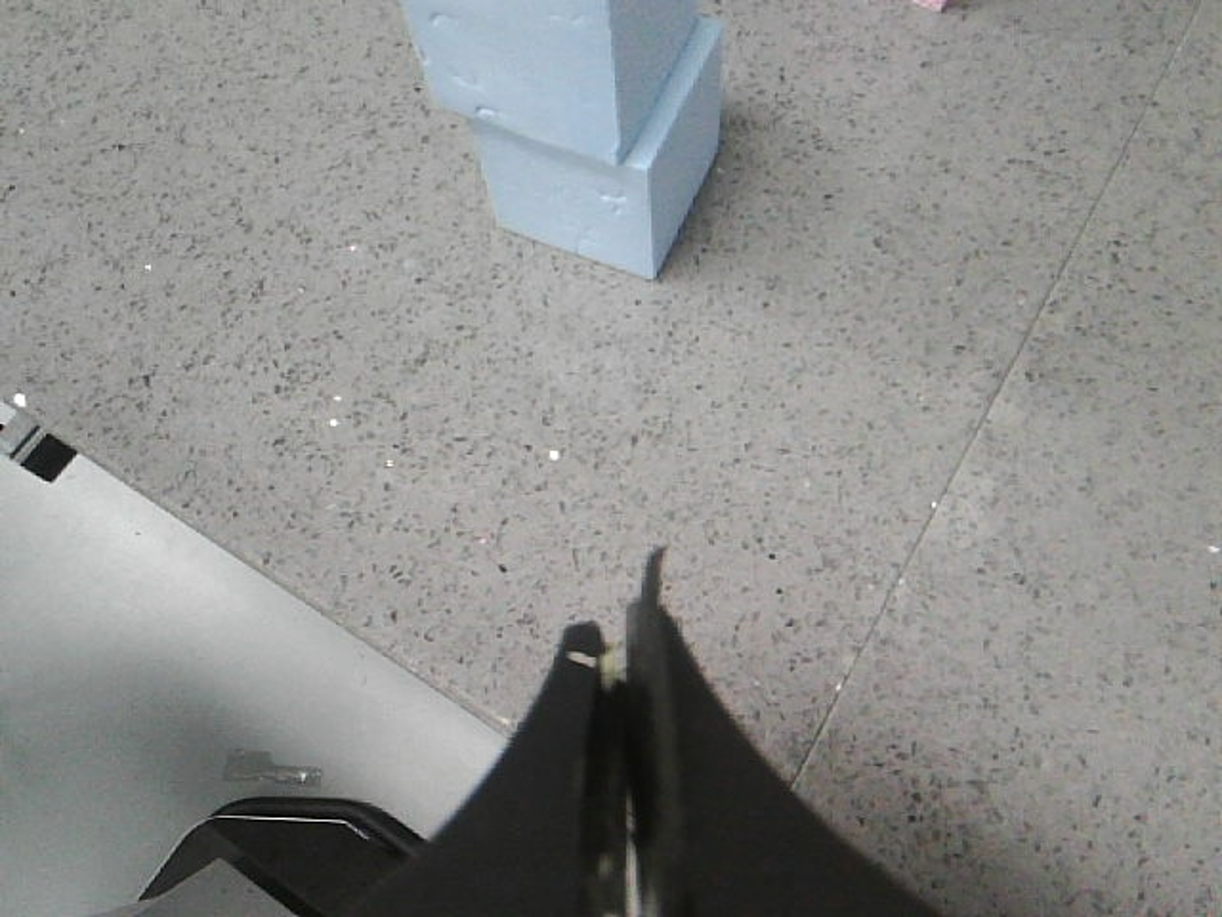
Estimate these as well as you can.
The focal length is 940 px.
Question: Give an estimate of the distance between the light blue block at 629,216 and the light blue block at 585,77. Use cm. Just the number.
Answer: 5.5

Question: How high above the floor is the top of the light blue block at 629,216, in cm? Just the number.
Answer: 6.0

